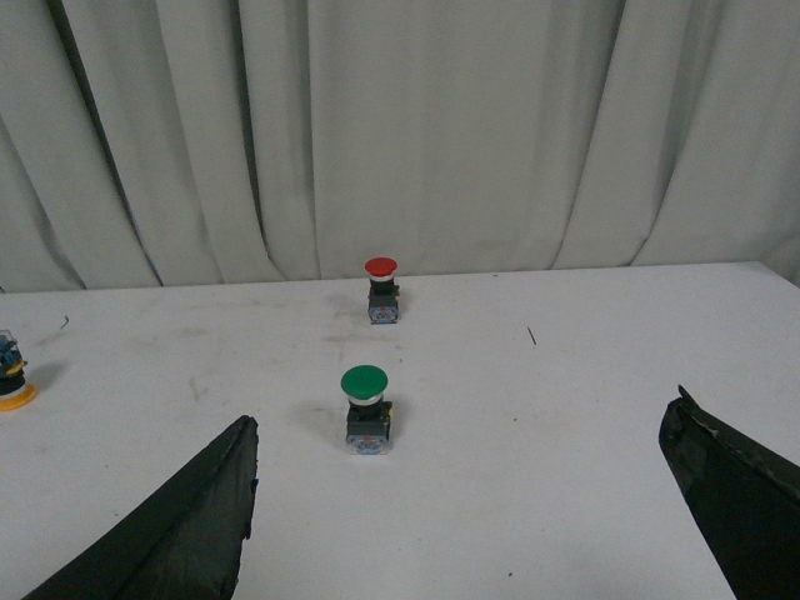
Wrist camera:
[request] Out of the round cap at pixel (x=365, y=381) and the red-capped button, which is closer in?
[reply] The round cap.
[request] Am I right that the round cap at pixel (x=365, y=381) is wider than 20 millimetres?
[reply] Yes.
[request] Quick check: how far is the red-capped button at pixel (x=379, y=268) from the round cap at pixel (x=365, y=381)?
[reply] Roughly 207 millimetres.
